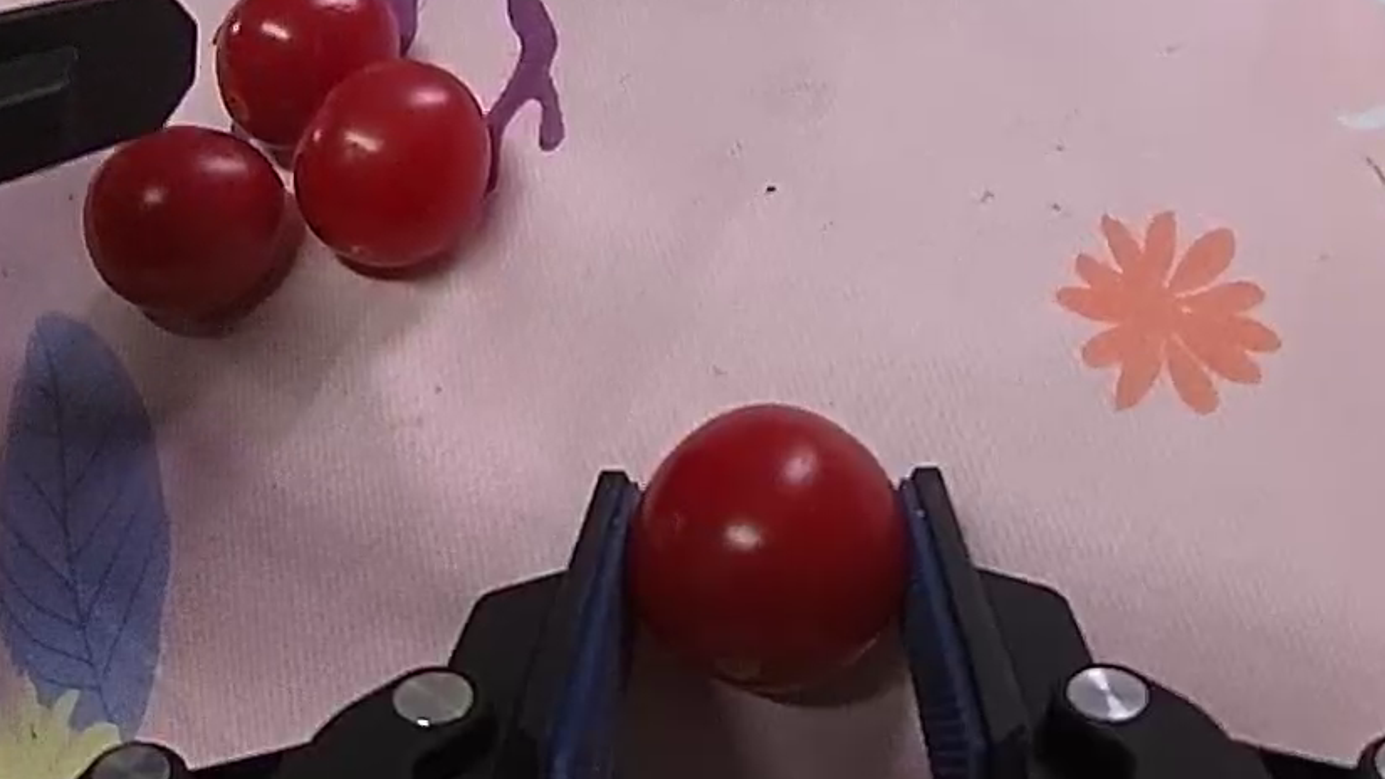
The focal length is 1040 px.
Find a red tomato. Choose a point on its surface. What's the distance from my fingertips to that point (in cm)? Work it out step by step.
Where the fingertips would meet: pixel (782, 526), depth ~ 12.9 cm
Red tomato: pixel (771, 549), depth ~ 10.1 cm
Ahead = object depth - fingertip depth = 10.1 - 12.9 = -2.8 cm
Right of the fingertips ~ -0.1 cm
Down from the fingertips ~ -0.5 cm
Distance = sqrt(ahead**2 + right**2 + down**2) = sqrt((-2.8)**2 + (-0.1)**2 + (-0.5)**2) = 2.8 cm
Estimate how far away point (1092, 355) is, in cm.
14.0
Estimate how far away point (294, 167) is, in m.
0.141
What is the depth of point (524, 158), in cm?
15.9
